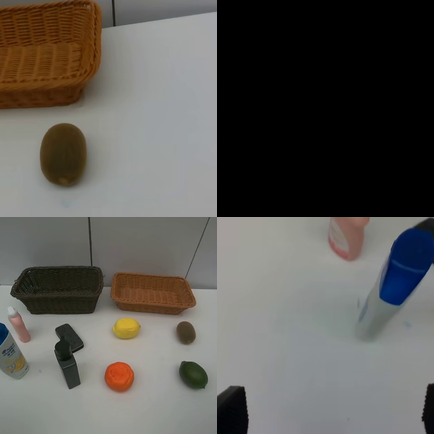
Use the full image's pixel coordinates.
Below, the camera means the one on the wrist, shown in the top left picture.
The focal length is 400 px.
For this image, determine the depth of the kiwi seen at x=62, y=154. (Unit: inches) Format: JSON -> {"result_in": 17}
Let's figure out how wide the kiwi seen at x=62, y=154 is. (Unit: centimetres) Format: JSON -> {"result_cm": 5}
